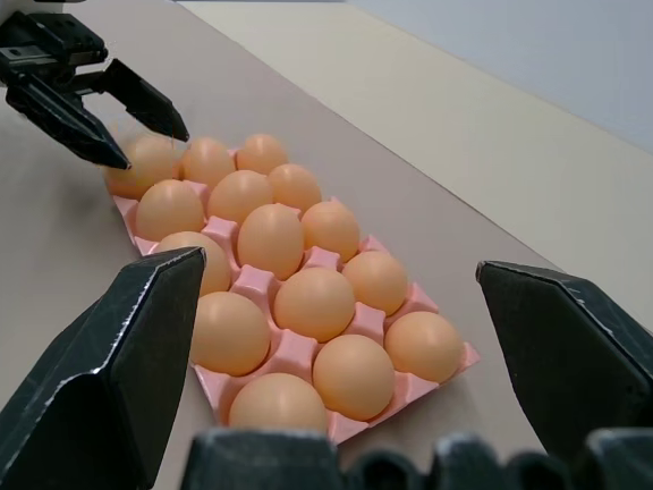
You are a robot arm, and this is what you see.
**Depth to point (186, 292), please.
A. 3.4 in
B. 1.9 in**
A

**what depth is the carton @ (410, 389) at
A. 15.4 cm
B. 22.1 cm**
B

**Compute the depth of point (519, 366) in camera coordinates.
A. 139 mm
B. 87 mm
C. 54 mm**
B

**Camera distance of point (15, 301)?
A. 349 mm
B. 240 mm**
B

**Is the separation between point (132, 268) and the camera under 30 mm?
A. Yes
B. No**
B

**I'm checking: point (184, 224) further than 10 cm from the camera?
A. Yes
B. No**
A

